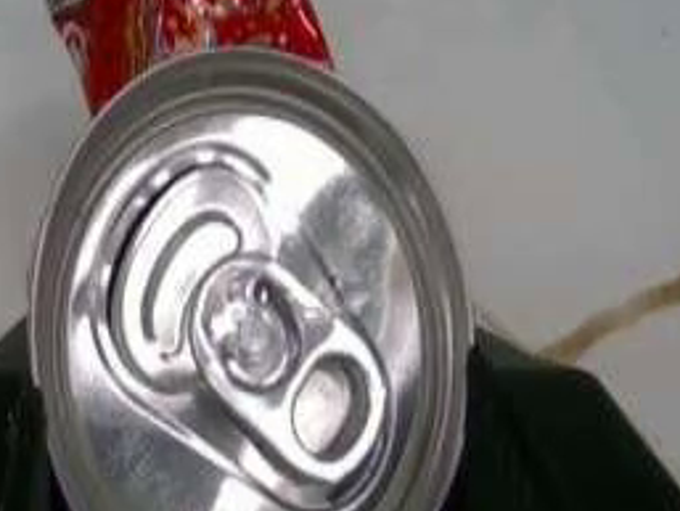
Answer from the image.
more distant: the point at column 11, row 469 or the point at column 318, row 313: point at column 318, row 313
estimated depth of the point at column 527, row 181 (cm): 23
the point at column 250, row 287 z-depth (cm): 12
